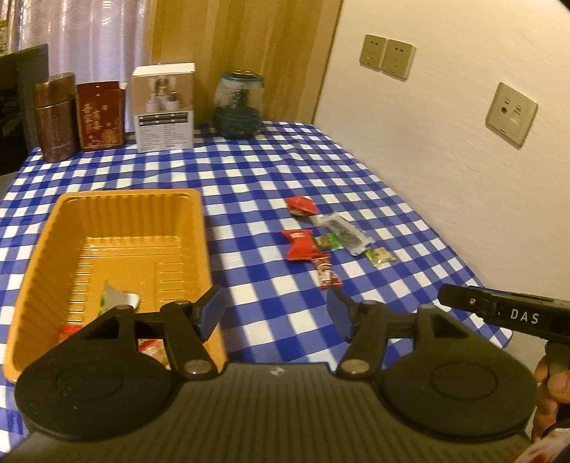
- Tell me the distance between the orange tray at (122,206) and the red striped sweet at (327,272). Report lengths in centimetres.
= 29.6
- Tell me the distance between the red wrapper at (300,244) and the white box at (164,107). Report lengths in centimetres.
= 40.2
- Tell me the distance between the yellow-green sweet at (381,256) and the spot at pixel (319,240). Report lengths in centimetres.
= 10.3
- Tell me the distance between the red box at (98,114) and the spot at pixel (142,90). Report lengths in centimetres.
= 12.4
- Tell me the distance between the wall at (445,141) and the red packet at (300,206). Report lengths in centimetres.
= 32.5
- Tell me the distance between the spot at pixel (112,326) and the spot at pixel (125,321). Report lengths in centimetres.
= 0.6
